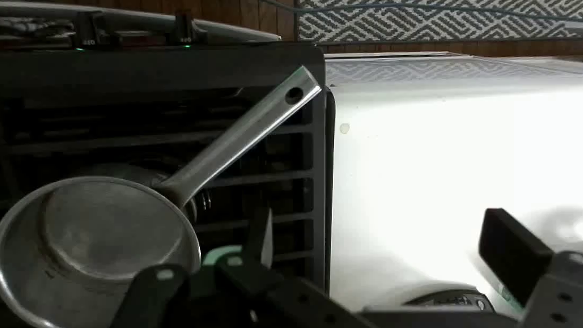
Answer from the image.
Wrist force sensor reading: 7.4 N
- Estimate the camera's range to the white counter at (x=413, y=157). Reply in plain English.
- That's 47.2 cm.
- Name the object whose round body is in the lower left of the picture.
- A metal saucepan
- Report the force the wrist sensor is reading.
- 7.4 N
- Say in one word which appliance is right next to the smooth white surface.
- Stove
- Is the spot at pixel (x=531, y=80) less than 66 cm from the camera? True or false?
- True
- Depth estimate for the spot at pixel (x=570, y=257), please. Reply in plain English.
- It's roughly 11.2 cm from the lens.
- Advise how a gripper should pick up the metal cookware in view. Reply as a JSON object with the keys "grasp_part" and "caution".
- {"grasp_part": "the long handle", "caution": "keep it level and treat it as possibly hot"}
- Is the spot at pixel (x=73, y=226) less than 18 cm from the camera? True or false?
- False
